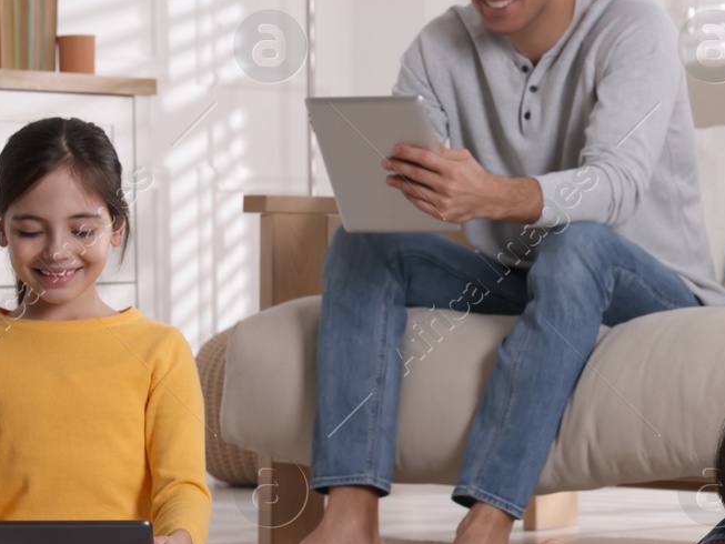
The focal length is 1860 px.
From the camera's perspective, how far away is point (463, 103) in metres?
2.62

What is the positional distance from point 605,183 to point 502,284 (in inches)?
9.3

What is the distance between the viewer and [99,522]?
152cm

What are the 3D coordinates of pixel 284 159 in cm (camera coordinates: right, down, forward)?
(-19, -28, 469)

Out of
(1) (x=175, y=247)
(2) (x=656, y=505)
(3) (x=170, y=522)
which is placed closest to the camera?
(3) (x=170, y=522)

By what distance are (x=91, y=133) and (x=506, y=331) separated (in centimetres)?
80

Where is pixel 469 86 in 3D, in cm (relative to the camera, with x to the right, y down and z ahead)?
(15, -26, 261)

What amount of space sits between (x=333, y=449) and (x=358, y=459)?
0.03 m

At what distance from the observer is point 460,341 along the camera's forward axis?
2.41 metres

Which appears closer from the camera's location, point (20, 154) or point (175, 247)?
point (20, 154)

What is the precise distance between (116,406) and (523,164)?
3.19 ft

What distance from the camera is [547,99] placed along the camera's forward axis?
2.55 meters

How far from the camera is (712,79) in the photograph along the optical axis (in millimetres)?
3006

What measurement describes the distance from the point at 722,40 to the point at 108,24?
143cm

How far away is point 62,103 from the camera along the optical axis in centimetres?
352

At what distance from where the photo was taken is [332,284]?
2448 mm

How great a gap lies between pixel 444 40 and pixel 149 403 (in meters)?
1.03

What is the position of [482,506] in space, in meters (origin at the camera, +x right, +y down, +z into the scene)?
(0.15, 0.29, 2.27)

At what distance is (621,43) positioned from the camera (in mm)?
2462

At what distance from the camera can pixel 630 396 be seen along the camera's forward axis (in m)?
2.27

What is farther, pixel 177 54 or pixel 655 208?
pixel 177 54

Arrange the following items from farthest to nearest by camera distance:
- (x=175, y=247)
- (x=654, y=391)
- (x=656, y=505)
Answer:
(x=175, y=247) > (x=656, y=505) > (x=654, y=391)
